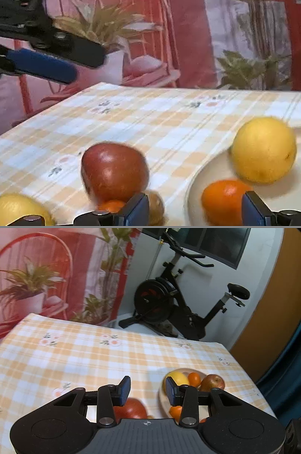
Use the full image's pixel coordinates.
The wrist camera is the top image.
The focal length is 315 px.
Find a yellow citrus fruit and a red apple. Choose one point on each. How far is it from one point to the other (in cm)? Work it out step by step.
Yellow citrus fruit: at (263, 149), depth: about 24.3 cm
Red apple: at (114, 172), depth: about 24.1 cm
Gap in the image plane: about 11.9 cm
Depth gap = 24.3 - 24.1 = 0.2 cm
Straight-line distance = sqrt(gap in the image plane^2 + depth gap^2) = sqrt(11.9^2 + 0.2^2) = 11.9 cm
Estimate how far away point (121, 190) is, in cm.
24.0
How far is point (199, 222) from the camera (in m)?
0.216
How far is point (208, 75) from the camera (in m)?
0.896
